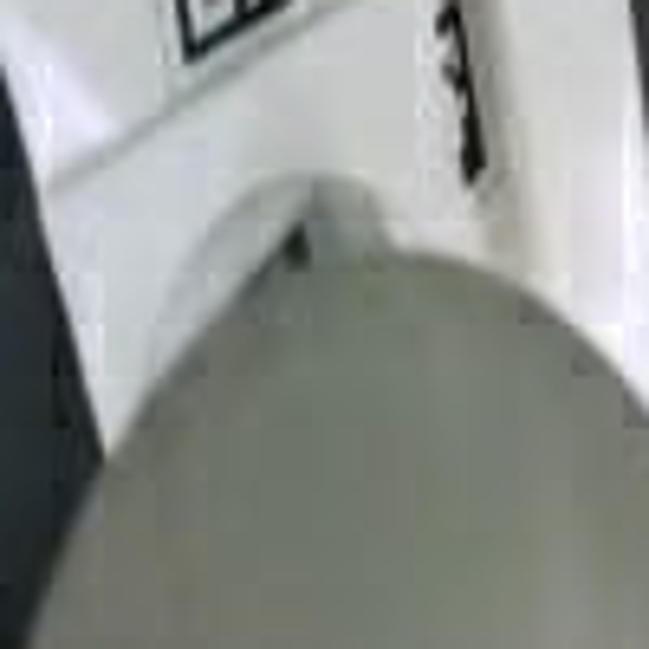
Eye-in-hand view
Q: The spot at [567, 184] nearer to the lens than the spot at [139, 197]? Answer yes or no.
A: no
Q: whether the spot at [470, 74] is farther from the viewer than the spot at [68, 262]
Answer yes or no.
A: yes
Q: When you look at this photo, can you tell me which of the two, the spot at [645, 191] or the spot at [366, 94], is positioned farther away from the camera that took it?
A: the spot at [645, 191]
Q: Estimate the real-world distance between the spot at [68, 262] and the spot at [139, 197]. In cm, please.
A: 1.1 cm
Q: Report the point-to-point distance between the spot at [567, 184] and the spot at [366, 94]. In cm, please.
A: 5.4 cm
Q: What's the spatial distance between the spot at [334, 146] and the spot at [645, 191] in cm?
A: 6.8 cm
Q: How far away from the viewer does the spot at [334, 146] sit in cm?
A: 14.2 cm
